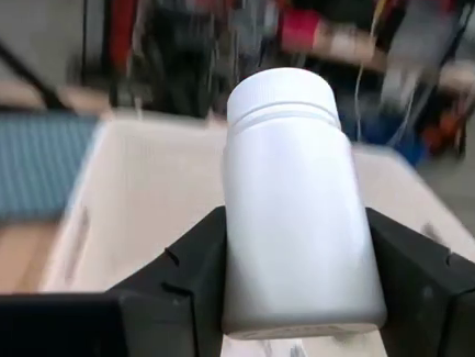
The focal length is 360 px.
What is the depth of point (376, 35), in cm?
237.3
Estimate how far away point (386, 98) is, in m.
2.811
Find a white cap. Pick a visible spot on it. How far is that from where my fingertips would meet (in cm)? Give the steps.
Where the fingertips would meet: at (293, 221), depth ≈ 10.9 cm
White cap: at (287, 86), depth ≈ 10.2 cm
Ahead = object depth - fingertip depth = 10.2 - 10.9 = -0.7 cm
Right of the fingertips ≈ -0.2 cm
Down from the fingertips ≈ -4.0 cm
Total distance = sqrt(ahead^2 + right^2 + down^2) = sqrt((-0.7)^2 + (-0.2)^2 + (-4.0)^2) = 4.1 cm
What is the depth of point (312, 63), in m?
2.626
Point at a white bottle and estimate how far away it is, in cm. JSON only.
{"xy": [303, 290], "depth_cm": 7.5}
